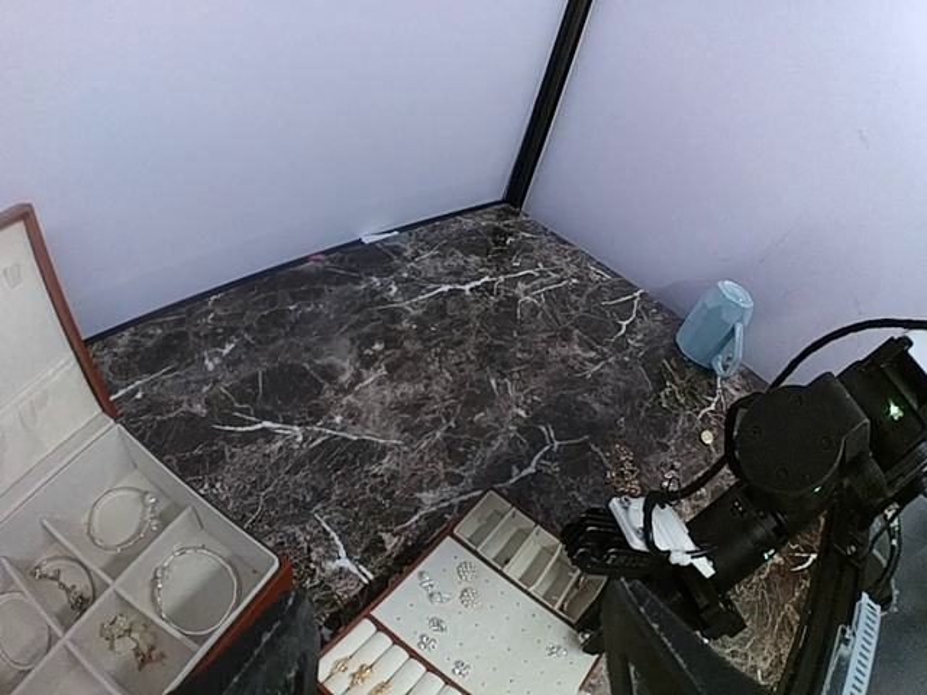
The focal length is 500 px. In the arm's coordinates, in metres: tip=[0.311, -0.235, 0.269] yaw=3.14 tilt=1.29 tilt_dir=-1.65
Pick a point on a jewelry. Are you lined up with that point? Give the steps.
Jewelry: at (217, 558)
Where the gripper would land if it went straight down: below the picture
Gap right in the picture ≈ -0.118 m
Gap up in the picture ≈ 0.104 m
Picture right, in the arm's axes = (cos(yaw), sin(yaw)) = (cos(3.14), sin(3.14)) = (-1.000, 0.002)
Picture up, in the arm's axes = (-sin(yaw), cos(yaw)) = (-0.002, -1.000)
Move = gap right × picture right + gap up × picture up = -0.118 × (-1.000, 0.002) + 0.104 × (-0.002, -1.000) = (0.118, -0.104) m
Goal = tip + move = (0.311, -0.235) + (0.118, -0.104) = (0.429, -0.339) m
Distance to move = √(0.118² + (-0.104)²) = 0.157 m
Lined up (within 0.02 m)? 0.157 ≥ 0.02, so no
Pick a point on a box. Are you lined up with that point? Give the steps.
Box: at (68, 455)
Where the gripper would land if it went straight down: below the picture
Gap right in the picture ≈ -0.238 m
Gap up in the picture ≈ 0.128 m
Picture right, in the arm's axes = (cos(yaw), sin(yaw)) = (cos(3.14), sin(3.14)) = (-1.000, 0.002)
Picture up, in the arm's axes = (-sin(yaw), cos(yaw)) = (-0.002, -1.000)
Move = gap right × picture right + gap up × picture up = -0.238 × (-1.000, 0.002) + 0.128 × (-0.002, -1.000) = (0.238, -0.128) m
Goal = tip + move = (0.311, -0.235) + (0.238, -0.128) = (0.549, -0.363) m
Distance to move = √(0.238² + (-0.128)²) = 0.270 m
Lined up (within 0.02 m)? 0.270 ≥ 0.02, so no
